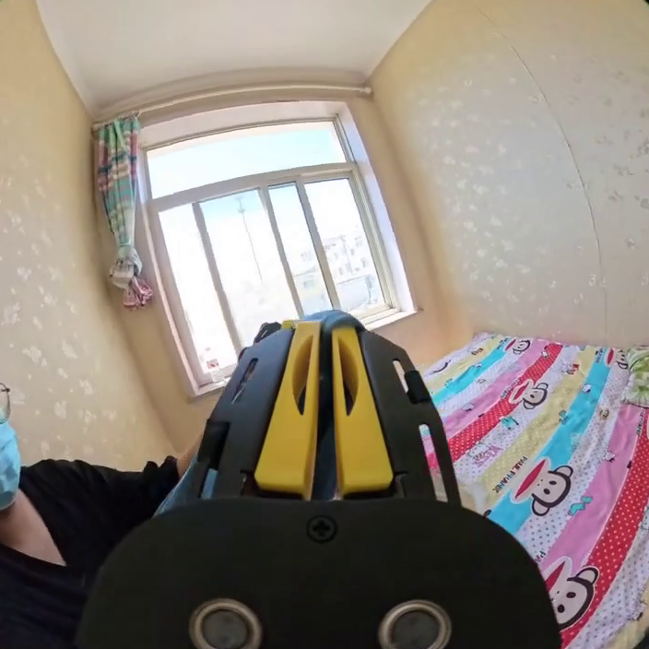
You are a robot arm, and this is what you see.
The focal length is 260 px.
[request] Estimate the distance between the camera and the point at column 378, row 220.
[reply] 2.0 m.
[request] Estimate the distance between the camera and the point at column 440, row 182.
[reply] 1.6 m.
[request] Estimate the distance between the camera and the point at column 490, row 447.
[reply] 0.7 m.
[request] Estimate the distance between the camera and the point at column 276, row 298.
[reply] 1.8 m.
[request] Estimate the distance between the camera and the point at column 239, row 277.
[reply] 1.8 m.
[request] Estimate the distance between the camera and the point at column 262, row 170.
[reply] 1.8 m.
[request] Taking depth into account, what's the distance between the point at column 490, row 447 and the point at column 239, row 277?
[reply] 1.8 m.
